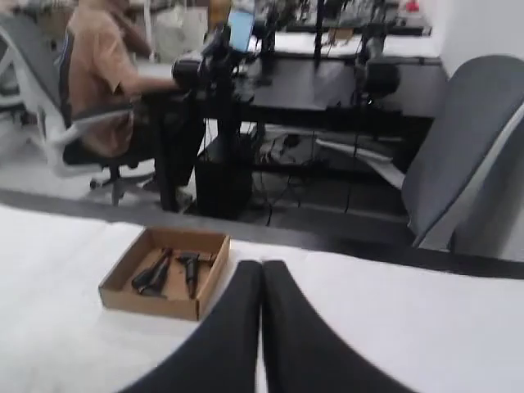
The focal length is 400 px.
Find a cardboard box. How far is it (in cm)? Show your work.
Location: (119, 295)
Opposite edges: (116, 265), (218, 278)
Size in pixels = √((218 − 116)² + (278 − 265)²) = 103 px
Physical size ≈ 16.1 cm
Depth = focal length × physical size ÷ size in pixels = 400 × 16.1 ÷ 103 = 62.5 cm
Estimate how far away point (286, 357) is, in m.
0.071
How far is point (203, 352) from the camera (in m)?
0.071
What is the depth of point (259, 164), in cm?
251.7
